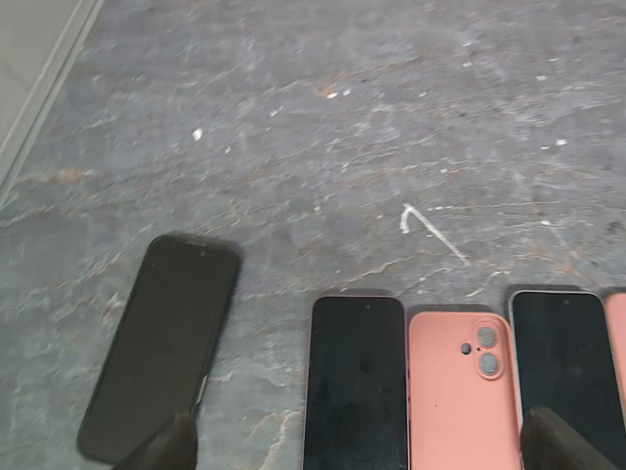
Where would you grab the black phone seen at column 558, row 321, its left or right side, to pull it in toward the middle of the image?
left
If you faced the camera, which of your ears, right or left, would be nearer to the black phone?
left
